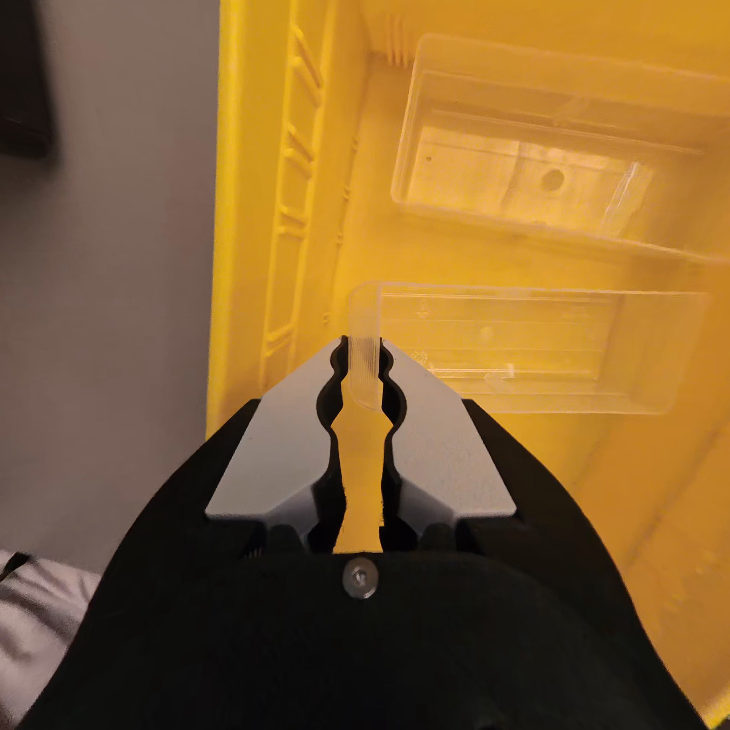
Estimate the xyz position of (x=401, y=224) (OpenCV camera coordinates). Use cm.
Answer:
(2.0, -7.7, 16.9)

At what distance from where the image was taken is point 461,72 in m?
0.142

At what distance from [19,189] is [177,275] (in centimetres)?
11.0

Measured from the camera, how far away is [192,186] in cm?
18.0

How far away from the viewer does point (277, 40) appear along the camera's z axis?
0.085 m

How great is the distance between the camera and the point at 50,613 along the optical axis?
1.147ft

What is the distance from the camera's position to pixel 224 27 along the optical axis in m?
0.071

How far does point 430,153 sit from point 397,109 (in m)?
0.026

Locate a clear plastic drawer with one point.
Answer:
[525,347]

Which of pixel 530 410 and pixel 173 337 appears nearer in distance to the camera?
pixel 530 410

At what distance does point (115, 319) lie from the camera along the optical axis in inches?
8.43

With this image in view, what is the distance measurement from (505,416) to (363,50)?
20.3 centimetres

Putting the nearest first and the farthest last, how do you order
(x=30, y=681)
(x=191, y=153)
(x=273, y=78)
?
(x=273, y=78), (x=191, y=153), (x=30, y=681)

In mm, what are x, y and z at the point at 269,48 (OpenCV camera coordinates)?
(-26, -85, 82)

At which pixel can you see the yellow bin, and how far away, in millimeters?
[253,205], 92 millimeters

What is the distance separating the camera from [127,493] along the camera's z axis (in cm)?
26.6

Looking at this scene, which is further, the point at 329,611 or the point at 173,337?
the point at 173,337

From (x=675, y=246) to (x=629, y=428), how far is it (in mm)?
96

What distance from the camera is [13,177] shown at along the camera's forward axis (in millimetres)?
192
